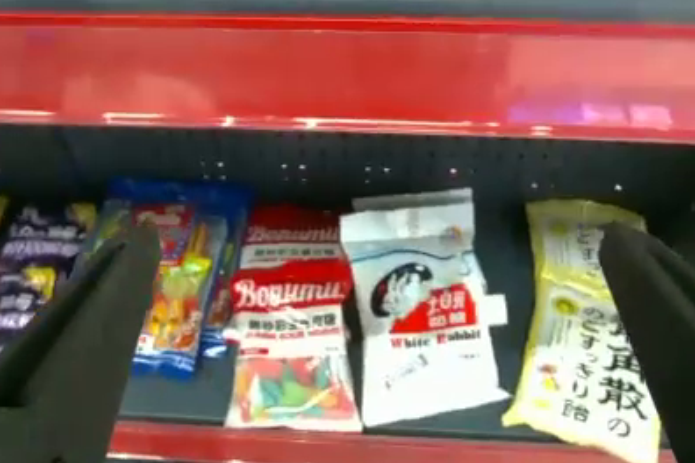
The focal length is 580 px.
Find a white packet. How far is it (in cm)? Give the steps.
Position in the image: (430, 372)
Endpoints: (414, 209), (438, 413)
Size in the image = √((438 − 414)² + (413 − 209)²) = 205 px
Physical size ≈ 21.0 cm
Depth = focal length × physical size / size in the image = 580 × 21.0 / 205 = 59.4 cm
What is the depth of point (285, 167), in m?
0.68
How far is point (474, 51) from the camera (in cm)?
20.3
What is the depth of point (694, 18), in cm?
19.9
